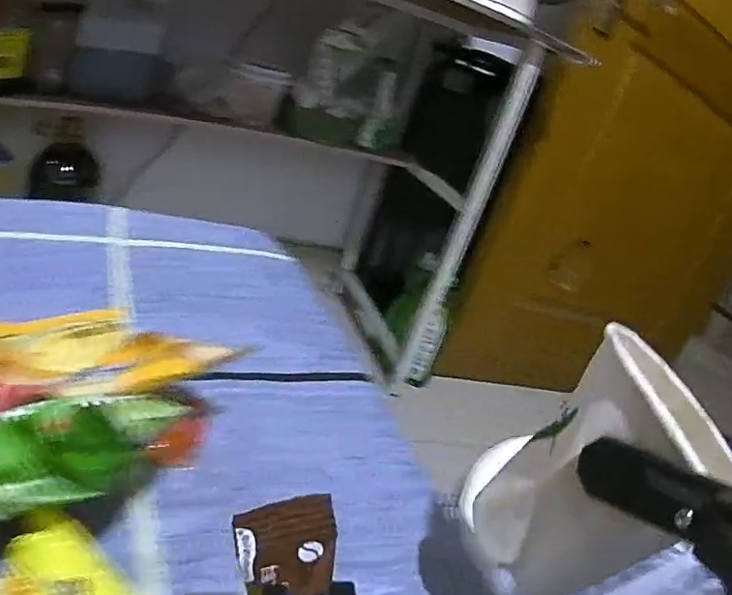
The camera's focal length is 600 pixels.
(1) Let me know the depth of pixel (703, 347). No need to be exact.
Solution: approx. 2.5 m
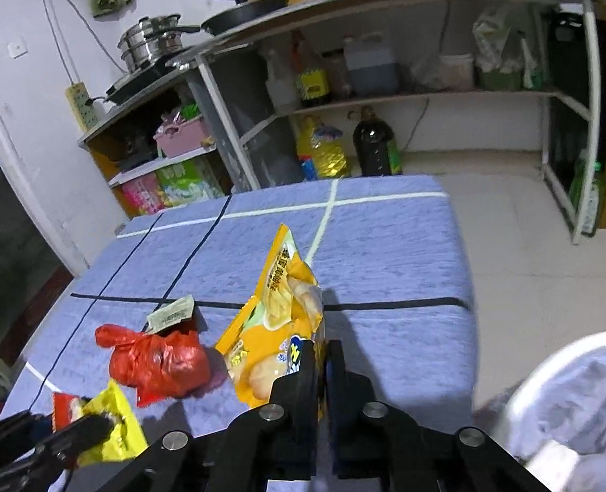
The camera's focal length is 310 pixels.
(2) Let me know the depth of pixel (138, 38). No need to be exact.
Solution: approx. 0.8 m
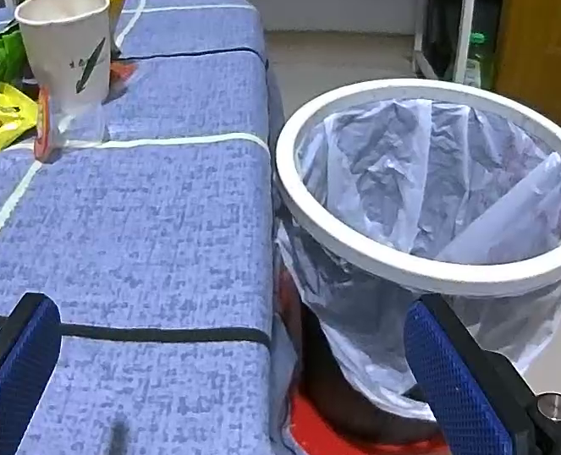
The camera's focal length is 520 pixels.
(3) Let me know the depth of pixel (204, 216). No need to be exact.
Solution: approx. 0.3 m
